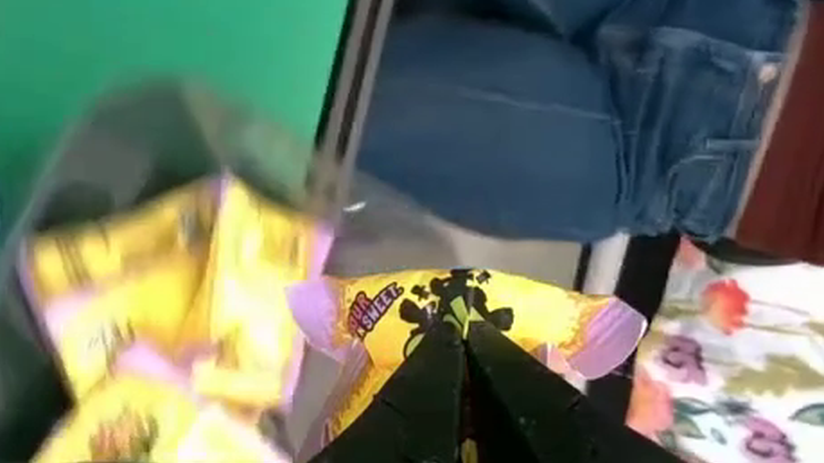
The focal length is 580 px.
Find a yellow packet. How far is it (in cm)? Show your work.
Pixel: (78, 255)
Opposite edges: (22, 272), (215, 214)
Size in the image = √((215 - 22)² + (272 - 214)²) = 202 px
True size ≈ 6.4 cm
Depth = focal length · true size / size in the image = 580 · 6.4 / 202 = 18.4 cm
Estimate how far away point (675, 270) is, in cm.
166.6
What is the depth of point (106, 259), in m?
0.193
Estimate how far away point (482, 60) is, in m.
0.520
